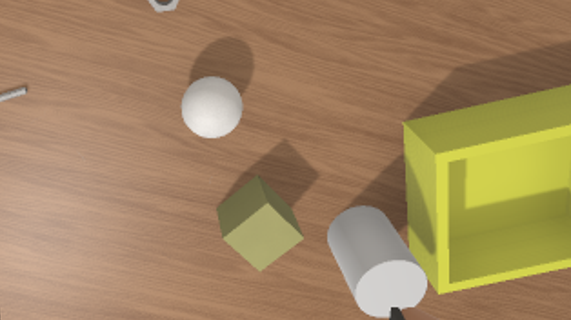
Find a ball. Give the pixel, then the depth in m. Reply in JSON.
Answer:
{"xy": [211, 108], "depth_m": 0.355}

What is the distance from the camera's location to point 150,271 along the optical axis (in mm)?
446

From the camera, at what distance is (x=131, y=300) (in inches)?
17.91

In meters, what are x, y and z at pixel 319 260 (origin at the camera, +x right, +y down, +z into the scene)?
(0.024, 0.081, 0.474)

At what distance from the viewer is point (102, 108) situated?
37.8cm

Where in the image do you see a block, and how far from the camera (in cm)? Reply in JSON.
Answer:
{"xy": [259, 224], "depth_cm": 39.8}

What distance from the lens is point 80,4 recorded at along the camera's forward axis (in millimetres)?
346

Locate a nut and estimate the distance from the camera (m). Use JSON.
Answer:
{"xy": [164, 4], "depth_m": 0.351}

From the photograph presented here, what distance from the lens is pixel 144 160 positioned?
402 mm

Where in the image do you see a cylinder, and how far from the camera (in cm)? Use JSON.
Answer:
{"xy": [375, 262], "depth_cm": 39.9}

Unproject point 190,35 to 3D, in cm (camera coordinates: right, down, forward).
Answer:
(-6.3, -8.0, 37.0)

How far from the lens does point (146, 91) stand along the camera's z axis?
14.97 inches

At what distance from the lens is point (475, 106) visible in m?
0.44

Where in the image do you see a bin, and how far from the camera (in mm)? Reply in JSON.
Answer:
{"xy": [522, 186], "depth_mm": 477}

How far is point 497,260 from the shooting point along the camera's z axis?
457 millimetres
